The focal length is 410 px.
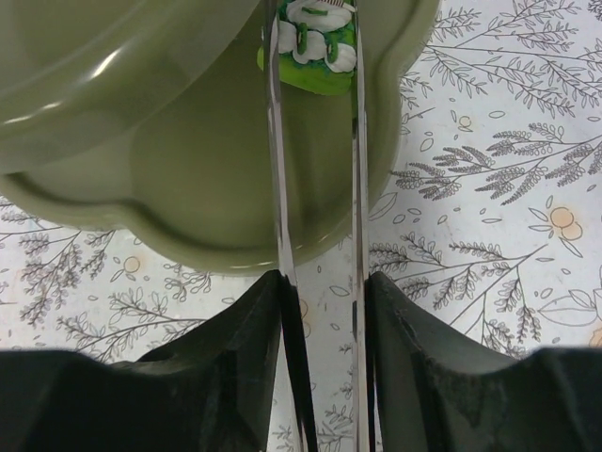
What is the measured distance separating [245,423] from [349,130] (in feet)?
0.515

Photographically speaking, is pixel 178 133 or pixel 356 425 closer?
pixel 356 425

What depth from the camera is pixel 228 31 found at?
0.297 ft

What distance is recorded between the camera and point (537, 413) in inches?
1.36

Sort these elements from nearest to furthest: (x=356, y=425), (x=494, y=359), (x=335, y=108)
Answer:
(x=494, y=359) → (x=356, y=425) → (x=335, y=108)

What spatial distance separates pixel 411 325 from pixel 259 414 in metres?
0.044

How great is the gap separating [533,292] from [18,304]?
272 mm

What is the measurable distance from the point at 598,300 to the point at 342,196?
0.130m

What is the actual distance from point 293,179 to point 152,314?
102 mm

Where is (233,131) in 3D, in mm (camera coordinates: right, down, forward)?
(-35, -50, 219)

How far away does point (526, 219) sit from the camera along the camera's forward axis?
192 mm

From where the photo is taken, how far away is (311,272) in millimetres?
207

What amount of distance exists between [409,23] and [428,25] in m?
0.011

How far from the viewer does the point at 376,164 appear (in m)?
0.201

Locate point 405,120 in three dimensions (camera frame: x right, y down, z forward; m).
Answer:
(0.056, -0.056, 0.213)

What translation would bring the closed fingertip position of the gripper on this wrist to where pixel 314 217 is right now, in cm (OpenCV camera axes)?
(-0.2, -2.4, 5.3)

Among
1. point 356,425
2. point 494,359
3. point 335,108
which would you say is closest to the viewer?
point 494,359

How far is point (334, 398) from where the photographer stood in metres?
0.193

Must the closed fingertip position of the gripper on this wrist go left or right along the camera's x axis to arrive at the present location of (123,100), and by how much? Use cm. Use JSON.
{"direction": "left", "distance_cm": 4.5}

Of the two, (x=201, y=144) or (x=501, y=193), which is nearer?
(x=501, y=193)

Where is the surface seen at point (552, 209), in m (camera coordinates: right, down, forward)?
(0.123, -0.008, 0.191)

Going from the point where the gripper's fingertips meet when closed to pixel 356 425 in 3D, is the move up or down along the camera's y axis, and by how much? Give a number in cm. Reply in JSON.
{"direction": "down", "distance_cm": 7.4}

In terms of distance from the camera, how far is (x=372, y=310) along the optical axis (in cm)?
13.0

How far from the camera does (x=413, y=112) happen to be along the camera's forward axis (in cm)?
21.3

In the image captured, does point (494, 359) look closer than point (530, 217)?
Yes

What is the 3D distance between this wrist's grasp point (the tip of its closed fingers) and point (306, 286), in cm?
5.8

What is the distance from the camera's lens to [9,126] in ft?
0.266
